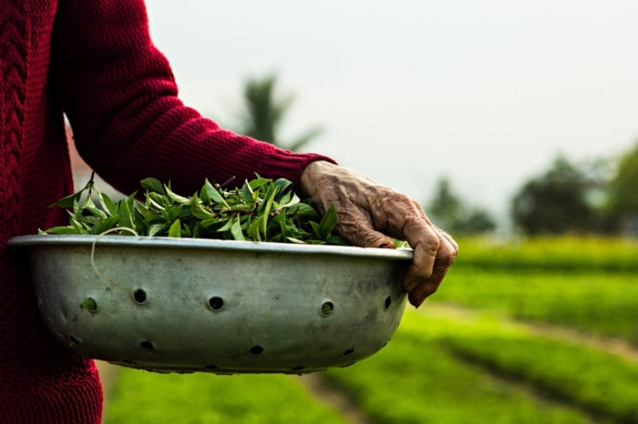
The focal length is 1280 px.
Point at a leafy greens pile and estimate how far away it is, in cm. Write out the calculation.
Location: (204, 214)
Endpoints: (51, 206), (335, 217)
Span in pixels = √((335 - 51)² + (217 - 206)²) = 284 px
Actual span ≈ 29.6 cm
Distance from the camera = focal length × actual span / span in pixels = 1280 × 29.6 / 284 = 133.4 cm
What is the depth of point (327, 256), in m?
1.21
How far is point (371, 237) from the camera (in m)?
1.36
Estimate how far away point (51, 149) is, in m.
1.50
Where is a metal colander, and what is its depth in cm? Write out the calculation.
Location: (217, 303)
Endpoints: (36, 292), (403, 308)
Span in pixels = √((403 - 36)² + (308 - 292)²) = 367 px
Actual span ≈ 35.0 cm
Distance from the camera = focal length × actual span / span in pixels = 1280 × 35.0 / 367 = 122.1 cm
